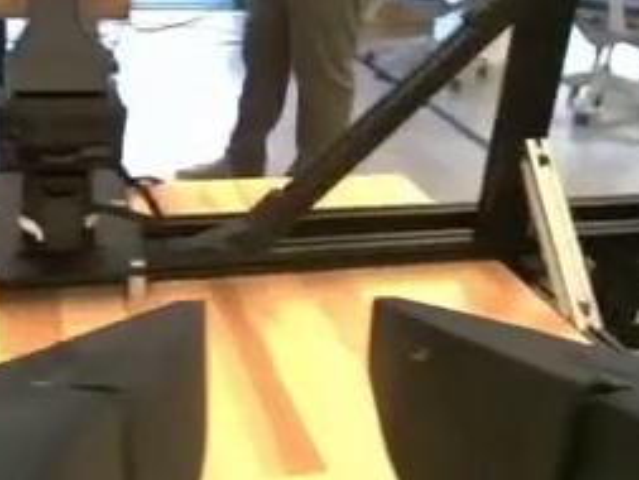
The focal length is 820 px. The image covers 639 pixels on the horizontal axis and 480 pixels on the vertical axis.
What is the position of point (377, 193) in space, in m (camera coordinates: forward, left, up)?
(0.789, -0.052, 0.045)

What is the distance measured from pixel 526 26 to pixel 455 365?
0.58 m

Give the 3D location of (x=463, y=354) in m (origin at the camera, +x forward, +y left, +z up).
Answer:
(0.083, -0.014, -0.011)

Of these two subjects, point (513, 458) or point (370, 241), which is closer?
point (513, 458)

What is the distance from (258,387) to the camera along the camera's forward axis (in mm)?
509

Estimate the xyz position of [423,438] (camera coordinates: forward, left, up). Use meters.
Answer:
(0.085, -0.010, -0.020)

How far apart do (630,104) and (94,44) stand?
145.58 inches

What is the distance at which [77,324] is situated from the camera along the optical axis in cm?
54.5

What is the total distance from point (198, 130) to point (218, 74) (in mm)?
733

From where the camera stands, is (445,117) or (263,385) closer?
(263,385)

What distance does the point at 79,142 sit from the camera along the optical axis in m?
0.55

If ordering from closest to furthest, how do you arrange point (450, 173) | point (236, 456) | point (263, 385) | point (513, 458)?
point (513, 458)
point (236, 456)
point (263, 385)
point (450, 173)

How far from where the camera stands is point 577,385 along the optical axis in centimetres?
6.7

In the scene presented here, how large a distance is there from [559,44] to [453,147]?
266.1 centimetres

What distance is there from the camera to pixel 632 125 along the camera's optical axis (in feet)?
12.75

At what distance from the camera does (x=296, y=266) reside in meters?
0.64

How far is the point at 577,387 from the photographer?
0.219 ft

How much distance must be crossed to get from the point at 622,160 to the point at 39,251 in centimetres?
321.2

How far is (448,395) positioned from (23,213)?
0.54 meters

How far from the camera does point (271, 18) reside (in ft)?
6.26

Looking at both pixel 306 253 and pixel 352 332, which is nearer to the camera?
pixel 352 332

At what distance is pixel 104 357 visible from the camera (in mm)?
73

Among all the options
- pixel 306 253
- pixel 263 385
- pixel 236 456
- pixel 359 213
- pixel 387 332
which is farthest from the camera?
pixel 359 213
